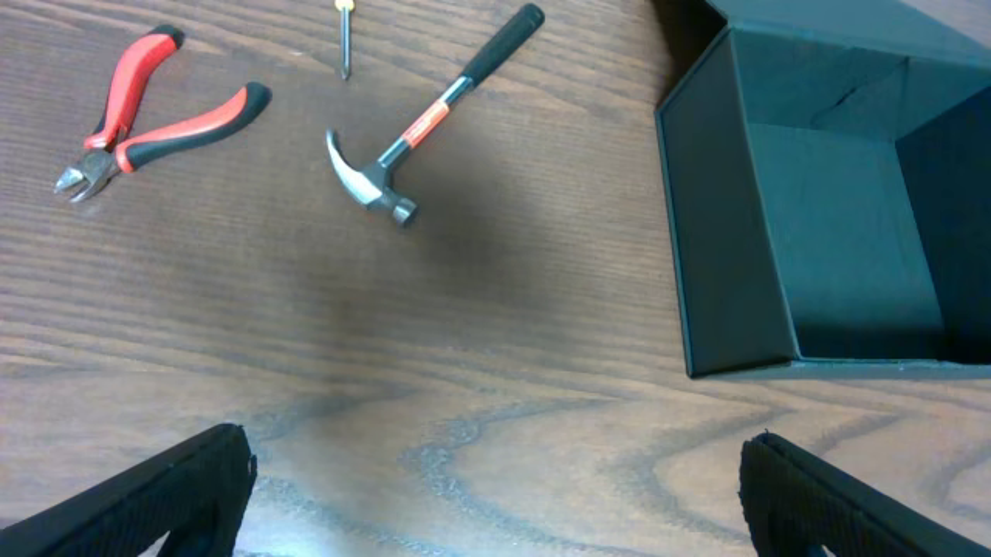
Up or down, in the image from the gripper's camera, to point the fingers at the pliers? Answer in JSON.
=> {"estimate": "up"}
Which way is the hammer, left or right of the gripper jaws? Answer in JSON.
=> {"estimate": "left"}
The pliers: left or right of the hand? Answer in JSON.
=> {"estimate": "left"}
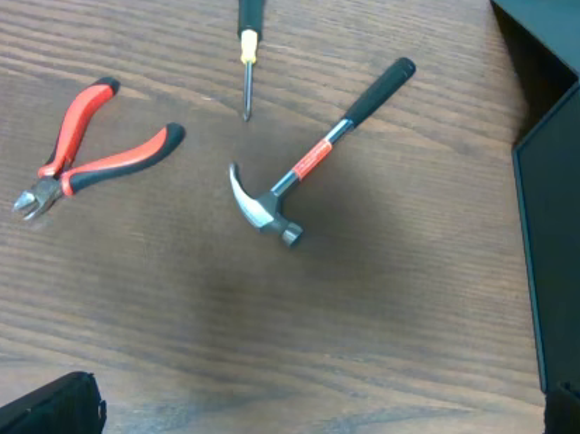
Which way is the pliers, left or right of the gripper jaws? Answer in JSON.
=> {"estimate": "left"}
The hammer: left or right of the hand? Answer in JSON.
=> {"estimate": "left"}
